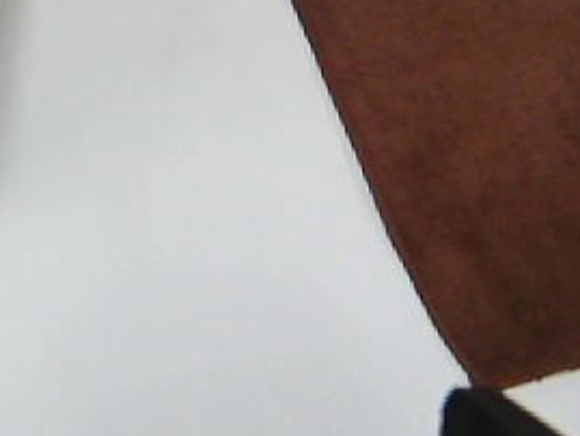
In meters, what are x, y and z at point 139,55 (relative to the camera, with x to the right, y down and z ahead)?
(-0.074, -0.081, 0.519)

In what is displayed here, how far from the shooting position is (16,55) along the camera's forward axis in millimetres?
521

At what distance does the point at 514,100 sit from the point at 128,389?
21.7cm

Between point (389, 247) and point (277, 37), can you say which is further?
point (277, 37)

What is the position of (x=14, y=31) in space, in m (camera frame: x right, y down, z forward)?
(-0.141, -0.096, 0.533)

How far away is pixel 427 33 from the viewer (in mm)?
523

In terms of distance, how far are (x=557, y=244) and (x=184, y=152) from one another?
0.160 m

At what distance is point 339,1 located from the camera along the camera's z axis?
0.539 m

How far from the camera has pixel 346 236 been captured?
17.69 inches

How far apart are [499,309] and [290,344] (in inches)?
3.16

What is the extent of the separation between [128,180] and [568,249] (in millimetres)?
183

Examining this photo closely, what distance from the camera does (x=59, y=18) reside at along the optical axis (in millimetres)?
538

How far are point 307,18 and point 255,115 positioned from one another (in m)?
0.069

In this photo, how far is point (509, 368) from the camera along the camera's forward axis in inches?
16.16

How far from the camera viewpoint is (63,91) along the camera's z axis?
1.654 ft

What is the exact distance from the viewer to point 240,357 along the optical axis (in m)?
0.413

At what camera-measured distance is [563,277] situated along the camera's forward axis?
435 millimetres

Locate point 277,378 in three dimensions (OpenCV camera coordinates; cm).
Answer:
(-0.5, 6.1, 40.7)

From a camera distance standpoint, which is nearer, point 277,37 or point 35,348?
point 35,348

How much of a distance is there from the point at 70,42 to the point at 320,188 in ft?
0.515
